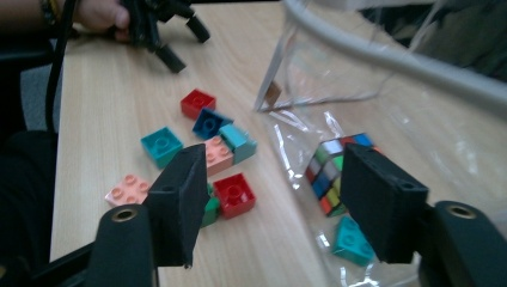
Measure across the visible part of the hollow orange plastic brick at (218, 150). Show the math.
Actual size ~ 3.7 cm
Endpoints: (217, 136), (220, 171)
Size in pixels = sqrt((220 - 217)**2 + (171 - 136)**2) = 35 px
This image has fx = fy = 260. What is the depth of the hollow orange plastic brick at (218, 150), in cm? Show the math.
Distance = focal length * actual size / size in pixels = 260 * 3.7 / 35 = 27.5 cm
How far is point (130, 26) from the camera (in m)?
0.330
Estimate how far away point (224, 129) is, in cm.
27.8
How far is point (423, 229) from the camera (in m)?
0.068
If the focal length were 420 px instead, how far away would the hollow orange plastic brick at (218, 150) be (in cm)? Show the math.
Distance = focal length * actual size / size in pixels = 420 * 3.7 / 35 = 44.4 cm
